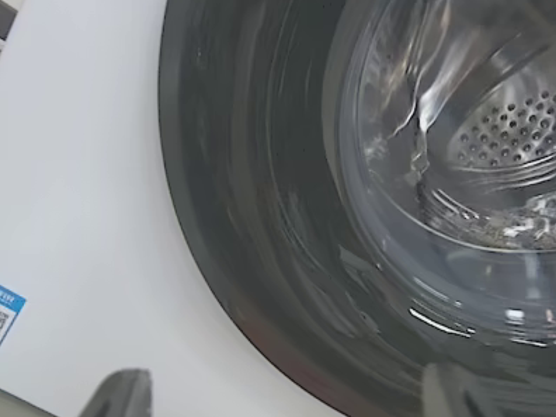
- the point at (52, 13) camera range: 16.0 in
- depth of the point at (287, 125): 16.4 in
- the point at (449, 115) observed depth: 17.3 in
- sensor-to-point at (174, 187) distance: 16.6 in
- the point at (374, 406) distance from viewpoint: 19.4 in
